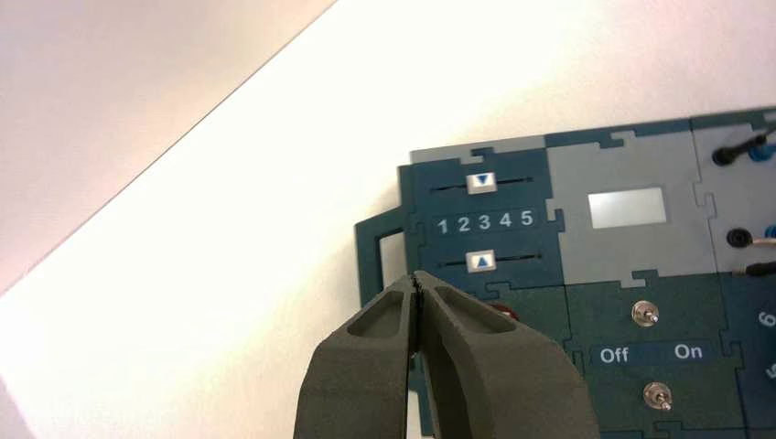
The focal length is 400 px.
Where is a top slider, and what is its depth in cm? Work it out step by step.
Position in the image: (481, 183)
Edge pixels: (466, 185), (496, 181)
Apparent span = sqrt((496 - 466)^2 + (185 - 181)^2) = 30 px
Actual span ≈ 2.1 cm
Distance from the camera = focal length * actual span / apparent span = 400 * 2.1 / 30 = 28.0 cm
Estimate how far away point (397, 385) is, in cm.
7.1
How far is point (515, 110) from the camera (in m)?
0.377
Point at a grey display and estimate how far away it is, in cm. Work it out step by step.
Position in the image: (625, 208)
Edge pixels: (591, 211), (663, 204)
Apparent span = sqrt((663 - 591)^2 + (211 - 204)^2) = 72 px
Actual span ≈ 4.9 cm
Distance from the camera = focal length * actual span / apparent span = 400 * 4.9 / 72 = 27.2 cm
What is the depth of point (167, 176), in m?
0.417
